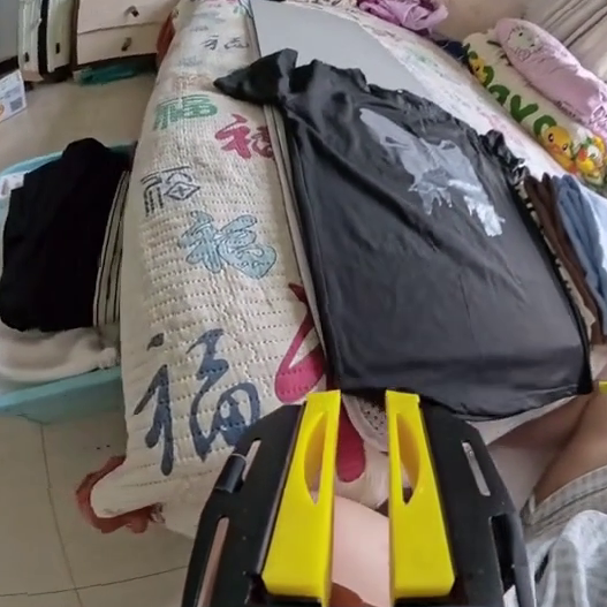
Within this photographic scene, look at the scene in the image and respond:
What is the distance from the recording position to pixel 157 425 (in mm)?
215

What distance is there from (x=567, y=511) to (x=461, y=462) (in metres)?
0.538

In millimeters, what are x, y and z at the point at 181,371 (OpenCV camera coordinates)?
(-92, 46, 232)

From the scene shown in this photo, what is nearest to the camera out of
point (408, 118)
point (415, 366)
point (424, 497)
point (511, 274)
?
point (424, 497)

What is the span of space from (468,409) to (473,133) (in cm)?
68.8

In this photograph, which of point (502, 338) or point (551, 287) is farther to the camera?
point (551, 287)

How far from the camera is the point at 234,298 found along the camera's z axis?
270 mm

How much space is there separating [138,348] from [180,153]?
0.241 m

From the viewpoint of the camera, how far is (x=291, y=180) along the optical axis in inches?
14.04

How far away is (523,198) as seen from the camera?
1.865 ft

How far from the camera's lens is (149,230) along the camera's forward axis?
308mm

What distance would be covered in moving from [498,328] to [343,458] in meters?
0.245

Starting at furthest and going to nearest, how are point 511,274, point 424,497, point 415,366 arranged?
point 511,274
point 415,366
point 424,497

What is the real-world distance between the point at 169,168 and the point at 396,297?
290 millimetres

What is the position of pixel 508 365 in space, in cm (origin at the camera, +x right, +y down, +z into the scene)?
(23.3, 6.2, 31.6)

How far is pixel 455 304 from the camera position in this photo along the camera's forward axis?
1.082 ft

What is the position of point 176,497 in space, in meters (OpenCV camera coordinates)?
(-0.102, 0.137, 0.207)

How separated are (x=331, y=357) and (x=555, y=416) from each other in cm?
53.9

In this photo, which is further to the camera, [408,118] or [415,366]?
[408,118]

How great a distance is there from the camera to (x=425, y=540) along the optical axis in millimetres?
54

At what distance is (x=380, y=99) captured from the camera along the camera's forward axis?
553mm

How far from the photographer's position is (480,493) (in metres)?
0.063

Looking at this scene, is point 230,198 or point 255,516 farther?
point 230,198
